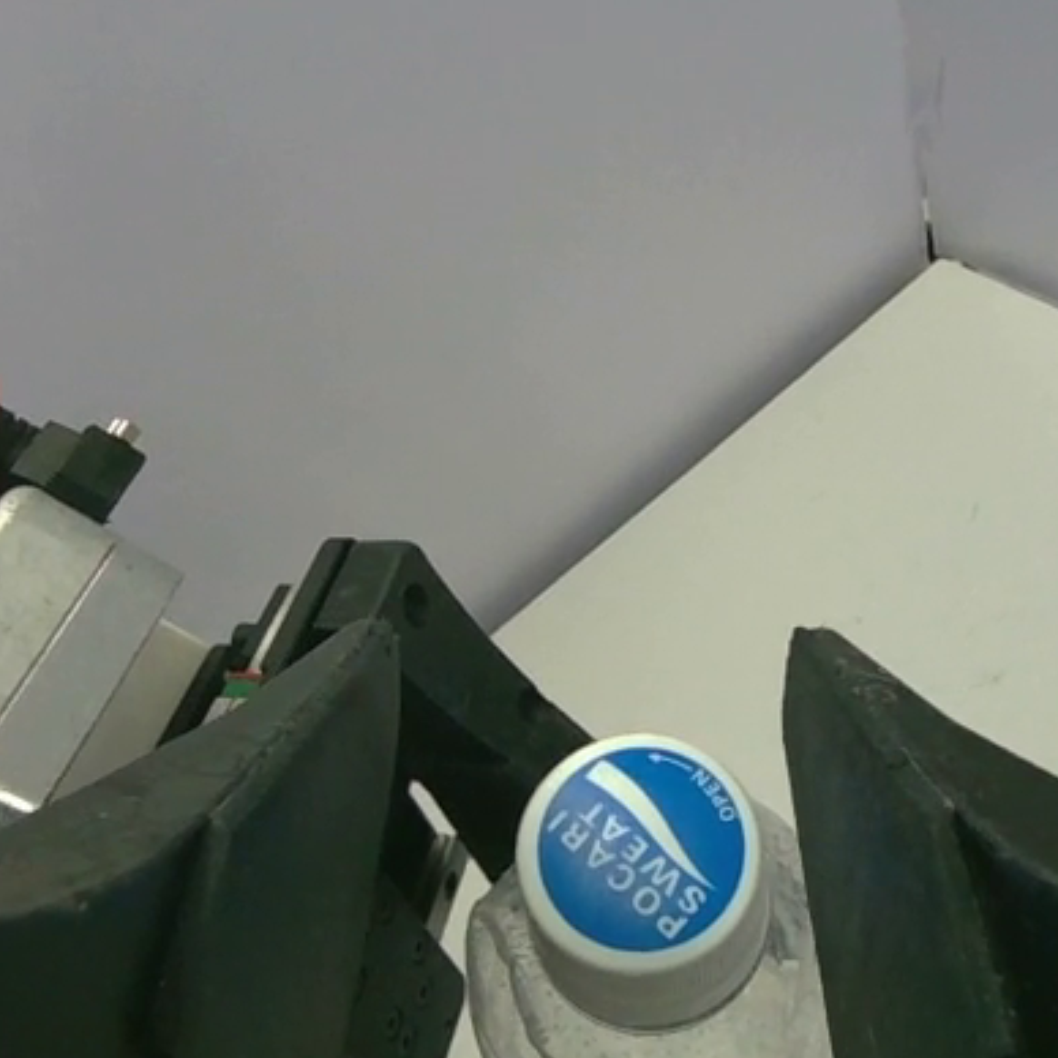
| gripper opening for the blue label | 2.4cm |
